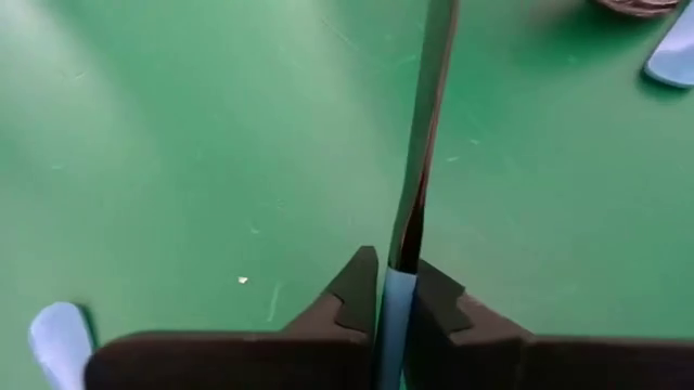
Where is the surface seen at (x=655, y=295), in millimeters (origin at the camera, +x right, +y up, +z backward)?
(98, -31, -111)

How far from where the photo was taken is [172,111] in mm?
169

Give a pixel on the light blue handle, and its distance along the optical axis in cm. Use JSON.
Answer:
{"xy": [396, 298], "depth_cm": 7.8}

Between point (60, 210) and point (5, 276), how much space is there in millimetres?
32

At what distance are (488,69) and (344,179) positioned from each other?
8.1 cm

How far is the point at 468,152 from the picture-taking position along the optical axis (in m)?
0.140

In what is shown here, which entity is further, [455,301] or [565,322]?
[565,322]

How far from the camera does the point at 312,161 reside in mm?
147

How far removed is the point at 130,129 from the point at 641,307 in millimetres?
217

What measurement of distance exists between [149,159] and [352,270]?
0.405 feet

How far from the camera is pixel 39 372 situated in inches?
5.01

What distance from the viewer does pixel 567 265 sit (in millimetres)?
118

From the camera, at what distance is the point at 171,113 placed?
0.168 meters

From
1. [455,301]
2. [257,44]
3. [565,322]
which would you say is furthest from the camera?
[257,44]

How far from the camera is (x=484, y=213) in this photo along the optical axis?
0.129 meters

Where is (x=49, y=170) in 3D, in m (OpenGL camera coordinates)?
(-0.142, 0.013, -0.164)

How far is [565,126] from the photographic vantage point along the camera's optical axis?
0.139 m

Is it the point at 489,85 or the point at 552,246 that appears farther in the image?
the point at 489,85
